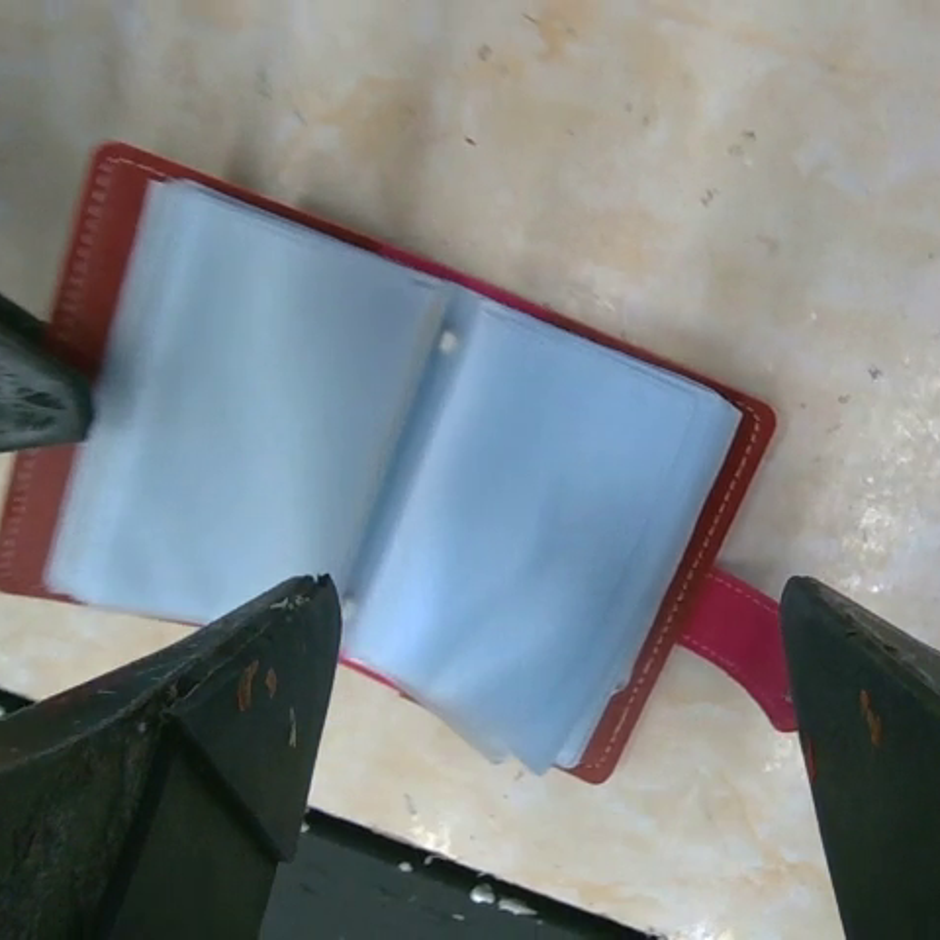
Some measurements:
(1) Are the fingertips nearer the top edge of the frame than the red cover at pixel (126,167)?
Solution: no
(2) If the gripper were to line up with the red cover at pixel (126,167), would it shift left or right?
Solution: left
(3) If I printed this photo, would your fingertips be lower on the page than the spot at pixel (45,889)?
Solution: no
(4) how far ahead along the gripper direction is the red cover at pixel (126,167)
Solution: 7 centimetres
